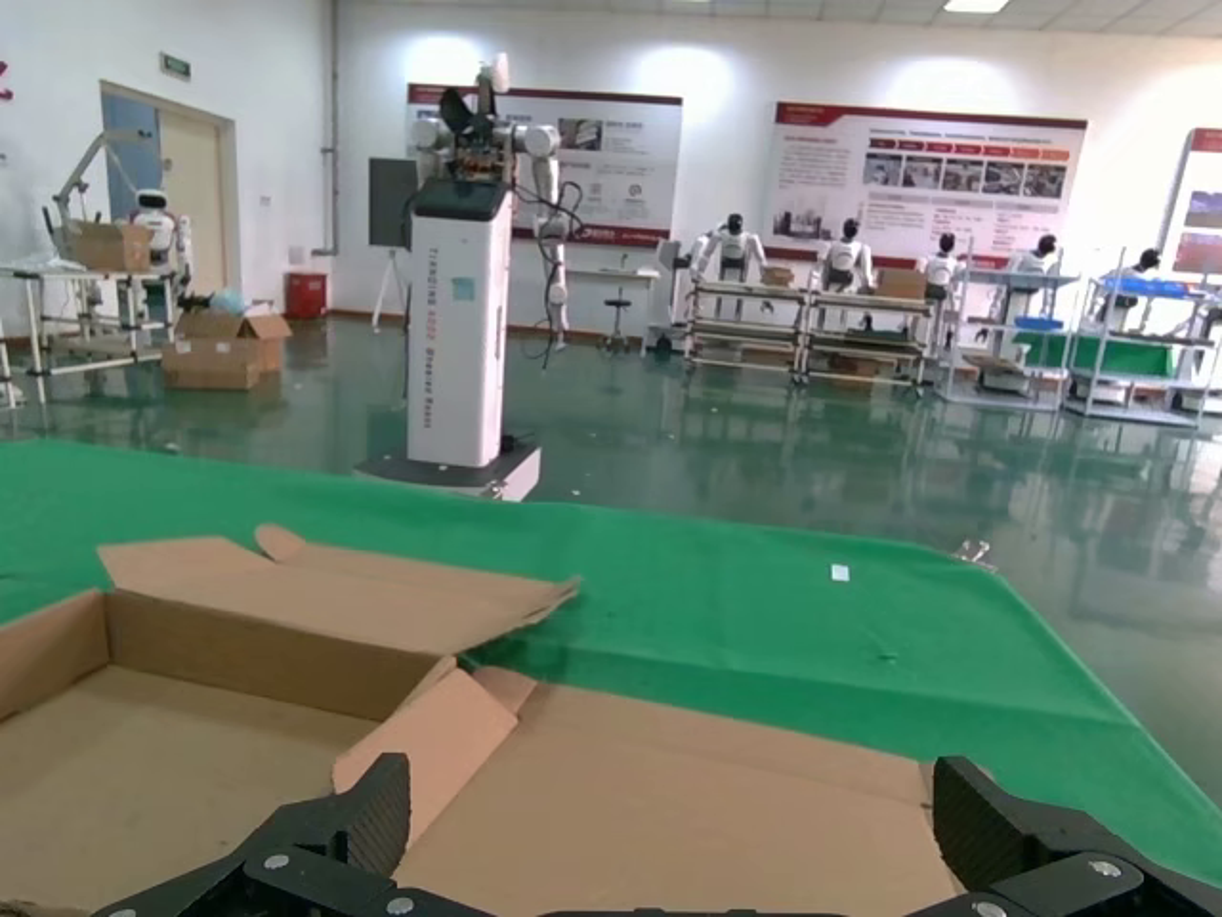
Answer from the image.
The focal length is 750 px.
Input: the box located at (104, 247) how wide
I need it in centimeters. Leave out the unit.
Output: 28
